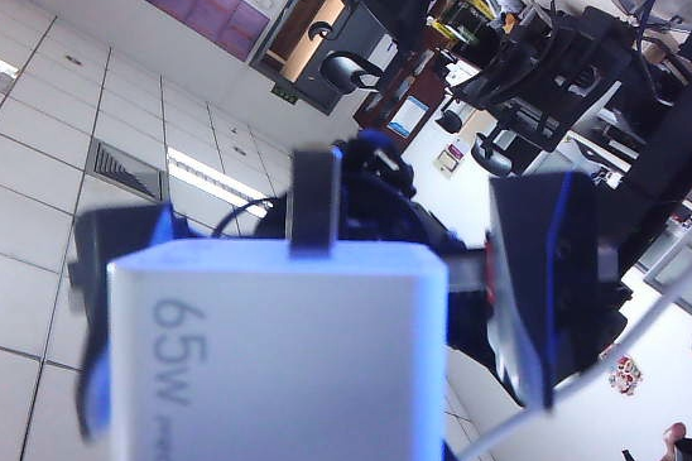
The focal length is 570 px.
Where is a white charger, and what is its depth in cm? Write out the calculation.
Location: (277, 388)
Opposite edges: (113, 382), (442, 382)
Span in the image = 442 - 113 = 329 px
Actual span ~ 4.1 cm
Depth = focal length * actual span / span in the image = 570 * 4.1 / 329 = 7.1 cm
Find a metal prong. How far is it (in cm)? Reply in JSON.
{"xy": [315, 203], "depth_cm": 8.3}
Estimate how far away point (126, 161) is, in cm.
419.1
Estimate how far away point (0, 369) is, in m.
2.195
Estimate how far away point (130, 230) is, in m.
0.155
